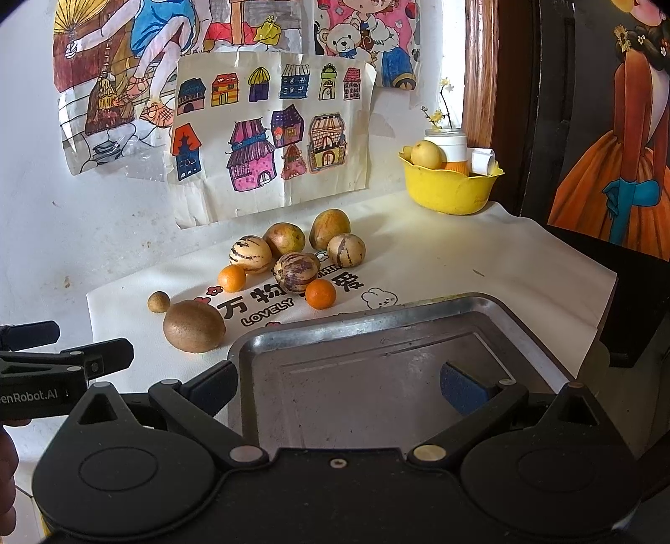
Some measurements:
> Is the surface at [264, 69] or the empty metal tray at pixel [377, 377] the nearer one?
The empty metal tray at pixel [377, 377].
> Tell me how far it is between the small tan round fruit at pixel [158, 301] and the brown kiwi at pixel [194, 327].
0.099 meters.
> What's the distance from my viewpoint to the yellow bowl at pixel [450, 188]?
0.506 meters.
